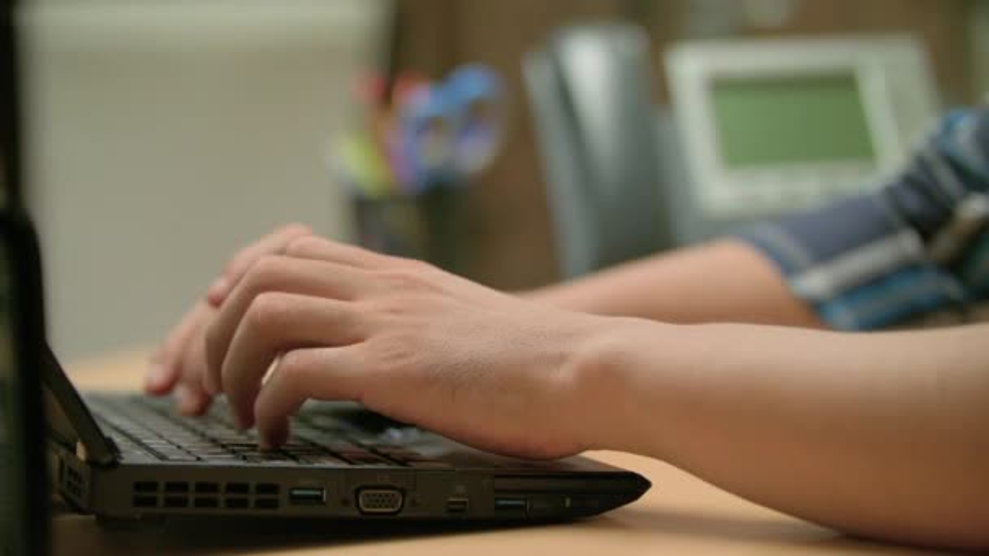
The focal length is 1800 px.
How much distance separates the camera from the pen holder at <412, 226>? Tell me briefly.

Relative to the camera, the pen holder at <412, 226> sits at a depth of 130.6 centimeters.

